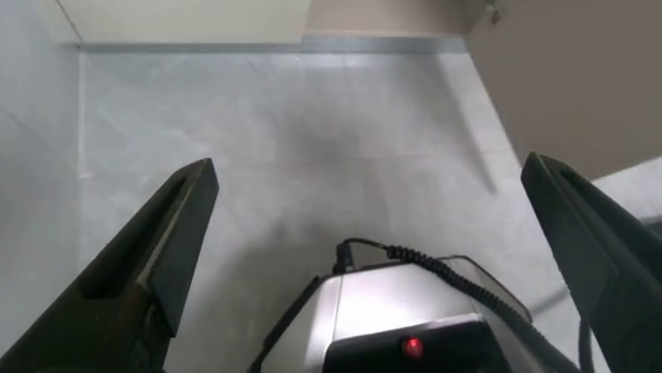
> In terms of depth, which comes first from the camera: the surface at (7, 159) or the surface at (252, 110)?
the surface at (7, 159)
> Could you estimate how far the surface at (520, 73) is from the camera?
0.809 m
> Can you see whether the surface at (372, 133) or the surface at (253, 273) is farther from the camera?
the surface at (372, 133)
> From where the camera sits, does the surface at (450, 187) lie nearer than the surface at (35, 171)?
no
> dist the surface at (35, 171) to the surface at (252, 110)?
0.415 m
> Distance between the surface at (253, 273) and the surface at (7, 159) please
0.430 m
